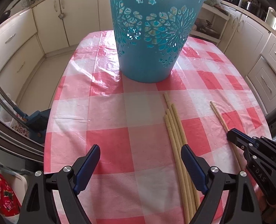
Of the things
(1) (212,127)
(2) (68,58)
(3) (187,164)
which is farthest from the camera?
(2) (68,58)

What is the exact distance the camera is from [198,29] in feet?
2.174

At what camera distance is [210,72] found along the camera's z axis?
0.227m

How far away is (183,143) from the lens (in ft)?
0.442

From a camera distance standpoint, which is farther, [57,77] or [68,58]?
[68,58]

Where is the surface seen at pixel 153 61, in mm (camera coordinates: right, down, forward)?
(22, -70, 147)

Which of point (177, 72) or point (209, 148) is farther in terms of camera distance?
point (177, 72)

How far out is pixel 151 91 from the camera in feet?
0.588

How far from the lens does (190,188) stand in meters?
0.103

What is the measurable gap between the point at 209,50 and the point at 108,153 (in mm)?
416

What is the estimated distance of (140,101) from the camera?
16.6 cm

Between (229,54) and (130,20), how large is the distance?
1.055 meters

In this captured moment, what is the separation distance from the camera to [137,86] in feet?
0.595

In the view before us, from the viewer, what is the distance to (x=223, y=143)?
0.137 meters

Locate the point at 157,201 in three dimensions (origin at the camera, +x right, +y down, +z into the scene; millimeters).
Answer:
(22, 100, 97)

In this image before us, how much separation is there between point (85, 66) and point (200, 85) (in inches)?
9.18

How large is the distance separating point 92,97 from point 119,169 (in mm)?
109

